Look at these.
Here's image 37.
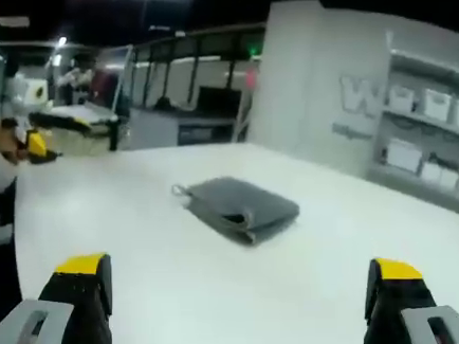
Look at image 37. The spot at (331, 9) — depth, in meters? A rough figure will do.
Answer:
2.2 m
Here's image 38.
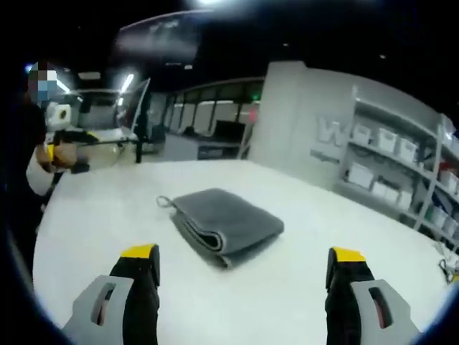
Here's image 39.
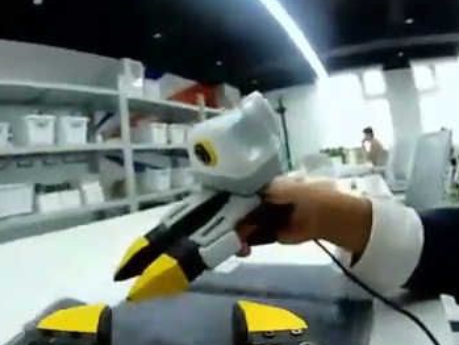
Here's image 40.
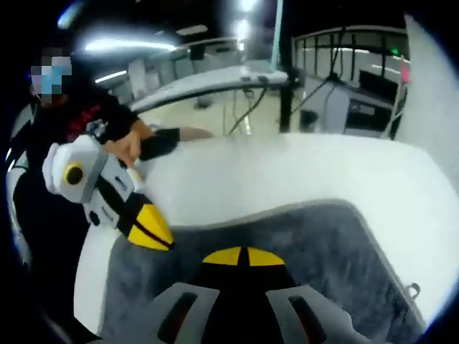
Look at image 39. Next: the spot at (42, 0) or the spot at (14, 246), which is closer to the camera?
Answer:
the spot at (14, 246)
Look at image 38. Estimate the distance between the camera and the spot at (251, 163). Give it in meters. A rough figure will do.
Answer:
1.1 m
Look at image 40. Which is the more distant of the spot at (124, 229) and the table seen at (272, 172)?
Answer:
the table seen at (272, 172)
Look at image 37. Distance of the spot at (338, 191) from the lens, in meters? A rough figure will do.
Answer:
0.8 m
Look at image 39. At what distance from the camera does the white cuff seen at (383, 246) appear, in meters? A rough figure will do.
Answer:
0.3 m
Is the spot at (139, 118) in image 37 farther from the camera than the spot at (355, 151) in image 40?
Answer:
yes
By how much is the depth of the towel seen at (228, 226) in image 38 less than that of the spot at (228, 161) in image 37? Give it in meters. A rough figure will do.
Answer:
0.6 m
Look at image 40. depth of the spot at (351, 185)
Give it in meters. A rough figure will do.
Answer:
0.2 m
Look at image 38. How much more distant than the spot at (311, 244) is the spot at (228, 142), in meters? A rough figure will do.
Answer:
2.3 m
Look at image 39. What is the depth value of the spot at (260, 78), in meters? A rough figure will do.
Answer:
5.5 m
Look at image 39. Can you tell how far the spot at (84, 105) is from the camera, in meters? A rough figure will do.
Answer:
2.8 m
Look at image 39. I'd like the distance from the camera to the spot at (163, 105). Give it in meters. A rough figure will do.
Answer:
3.4 m
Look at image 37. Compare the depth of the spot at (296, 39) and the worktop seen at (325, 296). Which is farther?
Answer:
the spot at (296, 39)
